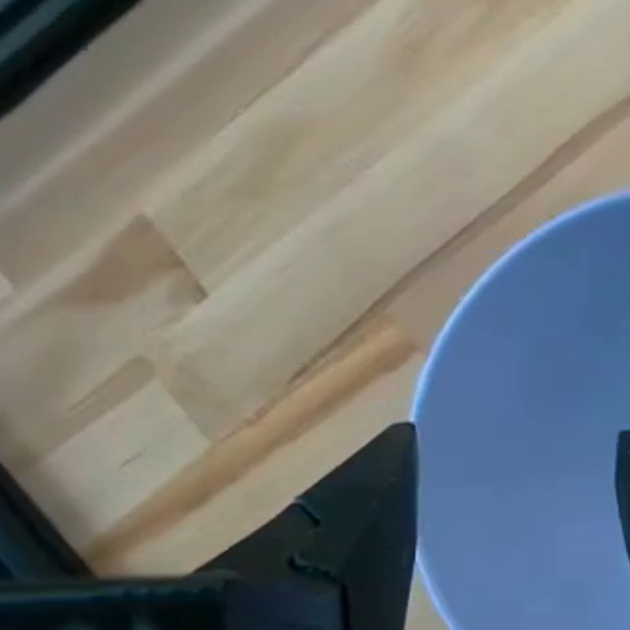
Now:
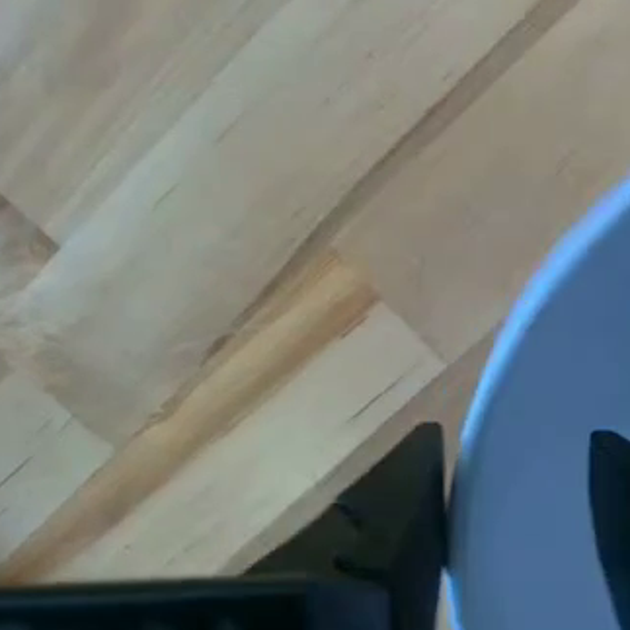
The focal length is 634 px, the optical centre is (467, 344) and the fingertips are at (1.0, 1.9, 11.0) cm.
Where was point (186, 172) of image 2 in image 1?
[301, 254]
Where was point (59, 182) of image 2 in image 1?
[218, 253]
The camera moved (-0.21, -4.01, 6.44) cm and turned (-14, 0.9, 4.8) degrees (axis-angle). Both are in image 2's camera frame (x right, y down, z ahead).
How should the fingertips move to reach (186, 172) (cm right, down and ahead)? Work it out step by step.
Same point in image 1: (301, 254)
Lens distortion: small
Corrected for the turn = (301, 254) rotated by (14, -0.9, -4.8) degrees = (265, 102)
Disparity in x = 265 - 186 = 79 px
Pixels from centre = 265 - 467 = -202 px
Depth = (focal length * move right - pixels from centre * move ahead) / disparity = (634 * (-0.21) - (-202) * 6.44) / 79 = (-133.14 - (-1300.88)) / 79 = 1167.74 / 79 = 14.8 cm
Right of the camera = (x - centre x) * depth / focal length = (186 - 467) * 14.8 / 634 = -6.6 cm
Down from the camera = (y - centre y) * depth / focal length = (172 - 344) * 14.8 / 634 = -4.0 cm
Offset = (right, down, depth) - fingertips = (-6.6, -4.0, 14.8) - (1.0, 1.9, 11.0) = (-7.6, -5.9, 3.8) cm
Would the fingertips close on that exact spot? no
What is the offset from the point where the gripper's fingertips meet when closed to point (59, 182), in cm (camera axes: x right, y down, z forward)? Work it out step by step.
Same point in image 1: (218, 253)
Lens distortion: small
Corrected for the turn = (218, 253) rotated by (14, -0.9, -4.8) degrees = (176, 109)
Disparity in x = 176 - 59 = 117 px
Pixels from centre = 176 - 467 = -291 px
Depth = (focal length * move right - pixels from centre * move ahead) / disparity = (634 * (-0.21) - (-291) * 6.44) / 117 = (-133.14 - (-1874.04)) / 117 = 1740.9 / 117 = 14.9 cm
Right of the camera = (x - centre x) * depth / focal length = (59 - 467) * 14.9 / 634 = -9.6 cm
Down from the camera = (y - centre y) * depth / focal length = (182 - 344) * 14.9 / 634 = -3.8 cm
Offset = (right, down, depth) - fingertips = (-9.6, -3.8, 14.9) - (1.0, 1.9, 11.0) = (-10.6, -5.7, 3.9) cm
Would the fingertips close on that exact spot? no
